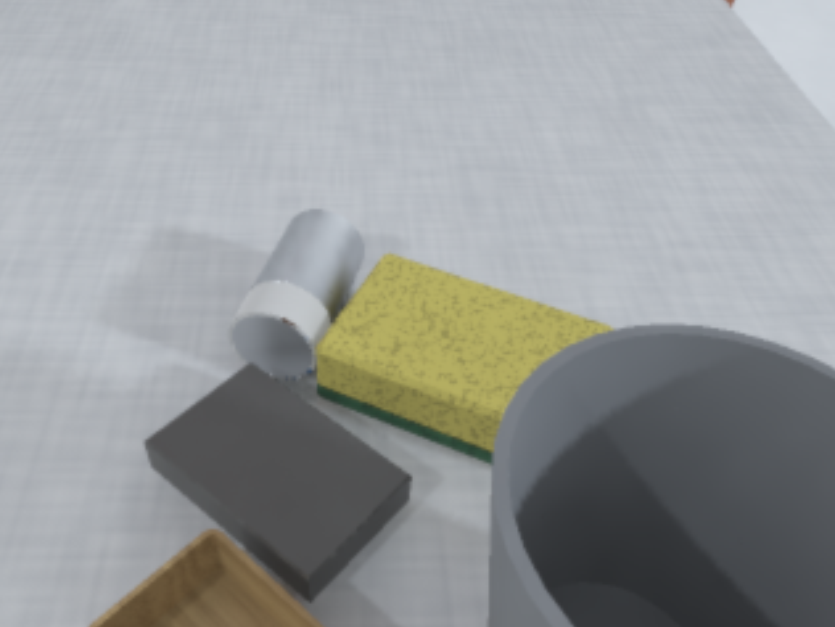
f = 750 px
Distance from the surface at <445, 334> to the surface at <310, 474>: 2.7 inches
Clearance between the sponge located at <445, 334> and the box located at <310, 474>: 0.5 inches
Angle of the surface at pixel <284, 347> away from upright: 0 deg
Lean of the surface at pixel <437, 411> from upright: 0 deg
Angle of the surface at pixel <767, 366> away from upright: 10 deg
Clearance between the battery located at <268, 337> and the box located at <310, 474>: 0.3 inches
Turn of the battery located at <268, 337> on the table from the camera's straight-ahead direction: 9 deg
